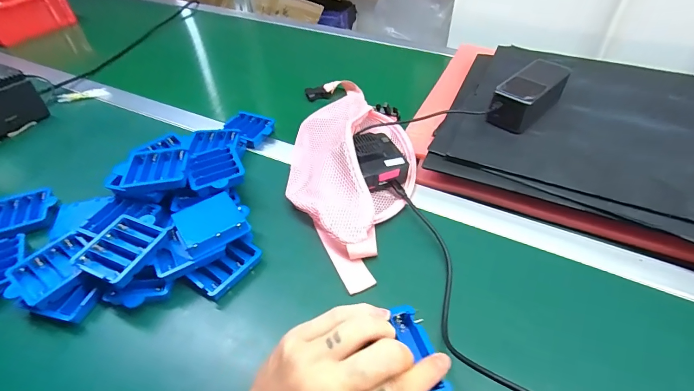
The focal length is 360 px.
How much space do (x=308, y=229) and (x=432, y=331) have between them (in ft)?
0.61

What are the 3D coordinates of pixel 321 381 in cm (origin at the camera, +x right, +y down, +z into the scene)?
(-1.4, 10.4, 20.1)

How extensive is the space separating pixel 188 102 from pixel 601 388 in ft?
3.73

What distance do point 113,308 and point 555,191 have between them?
0.50 m

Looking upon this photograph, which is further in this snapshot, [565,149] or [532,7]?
[532,7]

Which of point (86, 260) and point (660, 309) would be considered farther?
point (660, 309)

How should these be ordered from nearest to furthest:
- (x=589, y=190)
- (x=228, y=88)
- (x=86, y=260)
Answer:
(x=86, y=260) → (x=589, y=190) → (x=228, y=88)

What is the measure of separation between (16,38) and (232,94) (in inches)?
21.52

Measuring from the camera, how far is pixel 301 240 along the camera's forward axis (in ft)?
1.41

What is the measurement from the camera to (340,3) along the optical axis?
1440 millimetres

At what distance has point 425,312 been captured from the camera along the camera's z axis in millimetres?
361

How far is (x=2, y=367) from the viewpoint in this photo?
33.9 cm

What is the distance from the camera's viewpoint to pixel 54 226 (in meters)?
0.43

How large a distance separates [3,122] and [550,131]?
2.647ft

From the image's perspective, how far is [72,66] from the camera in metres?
0.97

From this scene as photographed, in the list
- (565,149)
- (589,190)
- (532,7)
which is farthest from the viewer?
(532,7)

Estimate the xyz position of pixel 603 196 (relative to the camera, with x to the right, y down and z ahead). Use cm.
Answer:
(28.7, 0.1, 40.3)

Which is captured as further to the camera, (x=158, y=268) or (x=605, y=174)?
(x=605, y=174)

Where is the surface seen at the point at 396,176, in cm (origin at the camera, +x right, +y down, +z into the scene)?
(6.4, -2.5, 46.1)

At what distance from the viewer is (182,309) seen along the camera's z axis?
1.215 ft

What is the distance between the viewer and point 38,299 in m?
0.34

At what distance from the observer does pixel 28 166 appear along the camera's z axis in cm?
55.8

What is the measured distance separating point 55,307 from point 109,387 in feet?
0.33
